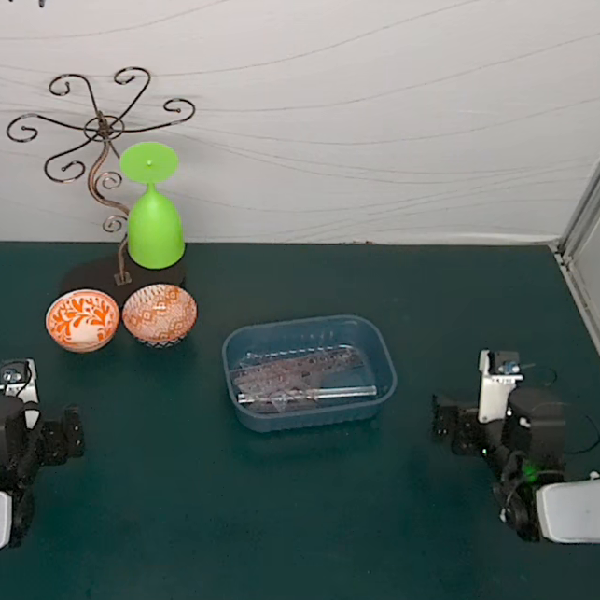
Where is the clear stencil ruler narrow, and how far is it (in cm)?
(258, 370), 105.0 cm
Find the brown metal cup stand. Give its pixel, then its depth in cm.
(64, 170), 87.3 cm
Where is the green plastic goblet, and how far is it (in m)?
(155, 241), 0.955 m
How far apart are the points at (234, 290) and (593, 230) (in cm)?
64.6
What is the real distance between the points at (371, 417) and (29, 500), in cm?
50.7
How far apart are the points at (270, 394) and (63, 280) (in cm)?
41.0
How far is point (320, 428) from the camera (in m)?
0.998
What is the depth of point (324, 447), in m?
1.006
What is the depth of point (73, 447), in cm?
90.2
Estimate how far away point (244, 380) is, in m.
1.037
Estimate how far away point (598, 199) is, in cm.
115.8
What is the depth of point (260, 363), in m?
1.060
